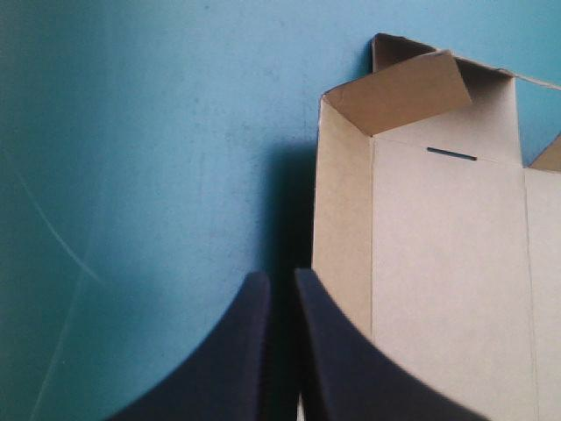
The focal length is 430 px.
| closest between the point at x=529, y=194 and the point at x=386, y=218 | The point at x=386, y=218 |
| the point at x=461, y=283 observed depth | 0.400 m |
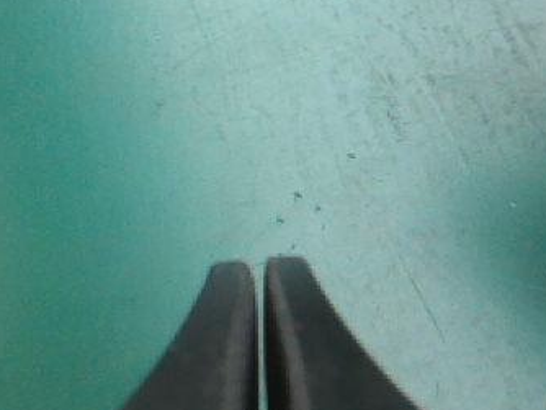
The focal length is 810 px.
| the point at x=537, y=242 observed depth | 0.344 m |
